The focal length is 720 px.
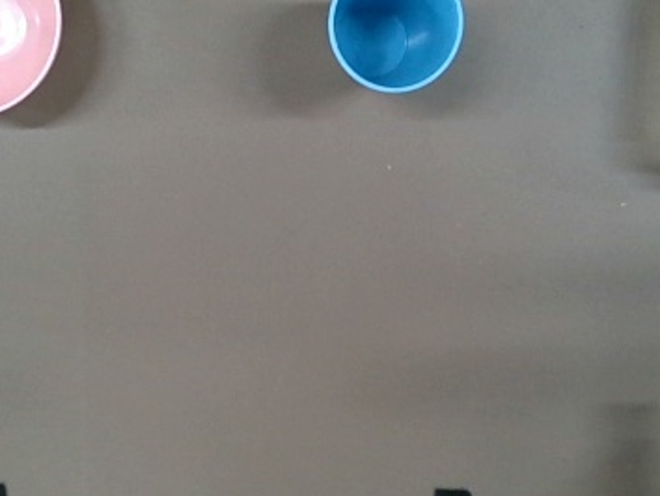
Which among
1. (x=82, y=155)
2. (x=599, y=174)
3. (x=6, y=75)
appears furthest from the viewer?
(x=599, y=174)

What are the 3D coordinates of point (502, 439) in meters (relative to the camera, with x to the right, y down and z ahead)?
(0.143, 0.160, 0.617)

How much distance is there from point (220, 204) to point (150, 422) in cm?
19.1

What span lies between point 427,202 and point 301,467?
0.243 meters

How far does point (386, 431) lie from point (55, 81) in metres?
0.386

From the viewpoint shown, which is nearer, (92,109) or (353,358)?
(92,109)

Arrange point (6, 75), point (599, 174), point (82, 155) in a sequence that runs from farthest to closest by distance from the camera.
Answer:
point (599, 174)
point (82, 155)
point (6, 75)

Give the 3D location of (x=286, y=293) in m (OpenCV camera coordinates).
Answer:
(-0.036, 0.036, 0.578)

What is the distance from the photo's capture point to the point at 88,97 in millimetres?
538

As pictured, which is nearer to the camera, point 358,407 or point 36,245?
point 36,245

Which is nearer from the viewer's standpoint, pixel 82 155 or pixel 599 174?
pixel 82 155

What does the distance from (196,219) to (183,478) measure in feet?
0.721

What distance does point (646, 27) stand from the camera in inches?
22.35

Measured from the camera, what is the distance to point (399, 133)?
56.4 centimetres

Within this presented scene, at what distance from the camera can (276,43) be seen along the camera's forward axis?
0.544 meters

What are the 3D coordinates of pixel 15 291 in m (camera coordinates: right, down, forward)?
(-0.251, 0.035, 0.559)

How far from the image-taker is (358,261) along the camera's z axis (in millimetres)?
579

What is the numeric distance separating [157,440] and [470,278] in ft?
0.948

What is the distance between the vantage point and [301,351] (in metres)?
0.588

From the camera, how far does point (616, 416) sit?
2.041 ft

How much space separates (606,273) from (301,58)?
299 mm

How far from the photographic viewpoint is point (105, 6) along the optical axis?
528mm

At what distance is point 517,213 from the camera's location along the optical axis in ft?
1.915
